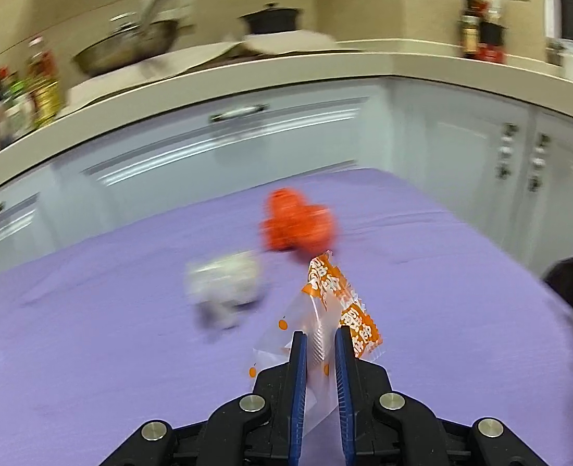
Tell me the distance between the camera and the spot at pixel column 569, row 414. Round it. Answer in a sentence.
From where the picture was taken, the spot at pixel column 569, row 414 is about 0.11 meters away.

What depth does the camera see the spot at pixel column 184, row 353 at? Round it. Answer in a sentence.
The distance from the camera to the spot at pixel column 184, row 353 is 0.21 meters.

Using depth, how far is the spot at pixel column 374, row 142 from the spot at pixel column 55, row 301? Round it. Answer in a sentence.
A straight line from the spot at pixel column 374, row 142 to the spot at pixel column 55, row 301 would be 0.79 meters long.

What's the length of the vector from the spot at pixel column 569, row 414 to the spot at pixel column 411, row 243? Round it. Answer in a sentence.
The actual distance between the spot at pixel column 569, row 414 and the spot at pixel column 411, row 243 is close to 0.21 meters.

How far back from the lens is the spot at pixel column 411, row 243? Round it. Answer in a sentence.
From the viewpoint of this photo, the spot at pixel column 411, row 243 is 0.29 meters away.

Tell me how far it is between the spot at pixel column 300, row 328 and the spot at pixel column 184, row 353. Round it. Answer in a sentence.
From the spot at pixel column 300, row 328 to the spot at pixel column 184, row 353 it is 0.14 meters.

